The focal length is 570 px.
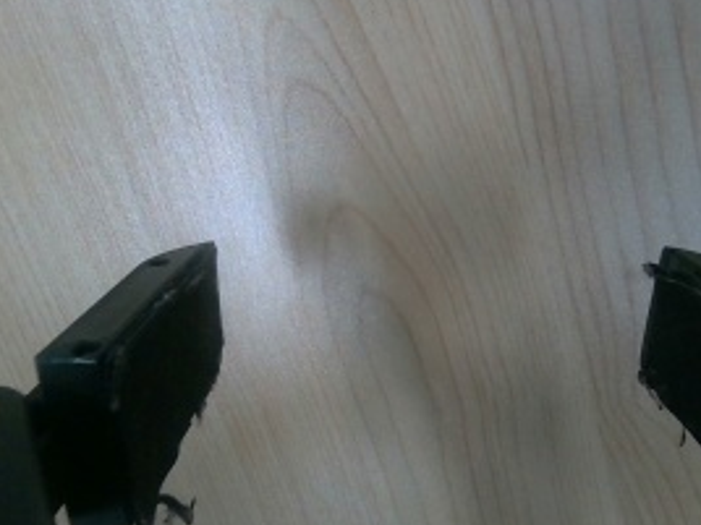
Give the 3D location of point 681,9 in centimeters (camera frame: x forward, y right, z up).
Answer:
(11.9, 7.2, 5.6)

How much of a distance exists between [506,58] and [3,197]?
0.123 m

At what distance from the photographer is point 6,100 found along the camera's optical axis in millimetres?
135

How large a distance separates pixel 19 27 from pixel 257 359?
9.5 cm

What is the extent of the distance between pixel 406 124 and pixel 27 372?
0.115m

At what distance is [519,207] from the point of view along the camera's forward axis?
0.432 ft

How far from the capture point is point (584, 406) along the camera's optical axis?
141mm

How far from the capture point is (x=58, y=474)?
68mm

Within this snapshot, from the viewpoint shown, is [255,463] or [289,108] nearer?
[289,108]

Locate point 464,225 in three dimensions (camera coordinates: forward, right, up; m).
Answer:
(0.134, 0.027, 0.009)

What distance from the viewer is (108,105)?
0.133 meters

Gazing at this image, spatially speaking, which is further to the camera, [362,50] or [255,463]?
[255,463]

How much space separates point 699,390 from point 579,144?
2.52 inches

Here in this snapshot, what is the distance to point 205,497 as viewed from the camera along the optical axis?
0.506ft

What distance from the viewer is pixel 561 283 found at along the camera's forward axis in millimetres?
135

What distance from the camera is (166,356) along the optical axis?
7.9 centimetres

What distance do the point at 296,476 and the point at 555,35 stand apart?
0.125 meters

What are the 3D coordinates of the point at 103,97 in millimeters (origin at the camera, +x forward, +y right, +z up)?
(133, -57, 38)

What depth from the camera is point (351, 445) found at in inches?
5.83

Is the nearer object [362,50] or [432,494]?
[362,50]
